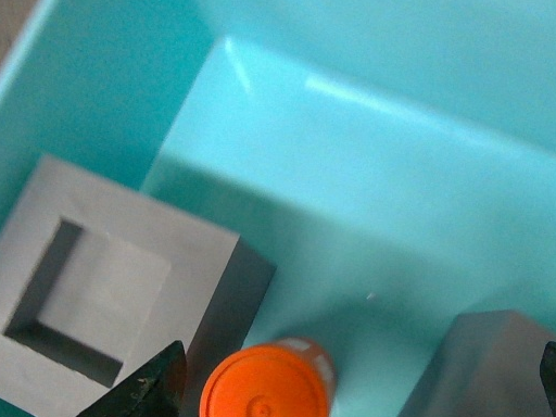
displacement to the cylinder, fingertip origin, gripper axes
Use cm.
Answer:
I'd say 2.6 cm left, 5.1 cm down and 2.6 cm forward.
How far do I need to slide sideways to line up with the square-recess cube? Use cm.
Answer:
For the square-recess cube: 9.7 cm left.
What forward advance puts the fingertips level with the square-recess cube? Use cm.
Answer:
6.6 cm.
